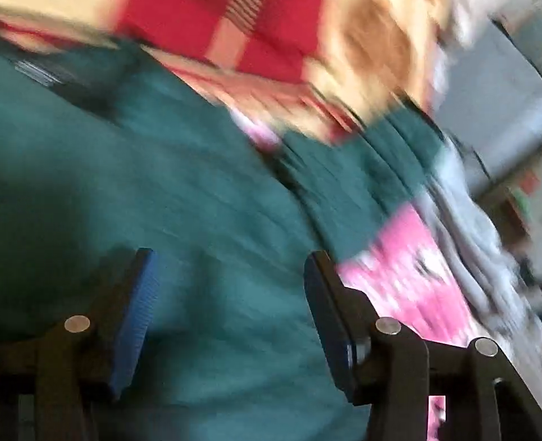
Prompt: I want to know how far the spot at pixel (324, 68) is from the spot at pixel (462, 359). (in cm) Answer in JSON.
Response: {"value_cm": 46}

Prompt: How far into the scene is the spot at pixel (140, 282), counting from the camera, in cm? Answer in JSON.
Response: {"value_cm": 10}

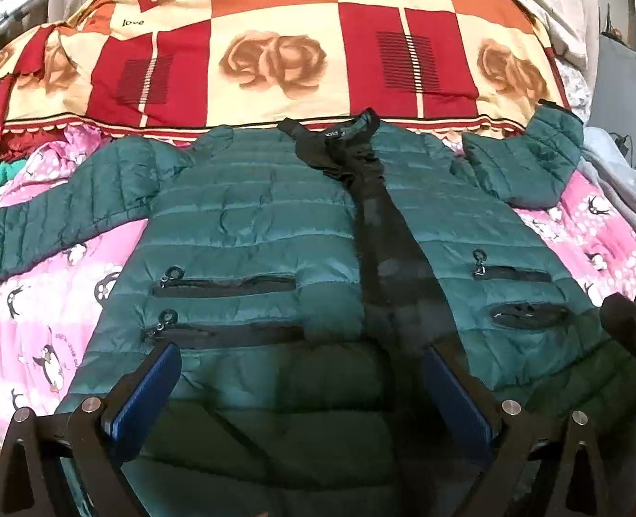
Prompt: I want to know how far the dark green quilted jacket at (257, 223) is from the spot at pixel (493, 199). (in cm) Answer in JSON.
Response: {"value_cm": 32}

Prompt: How far into the scene is the spot at pixel (227, 421), counting from the camera, in cm? Answer in JSON.
Response: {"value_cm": 12}

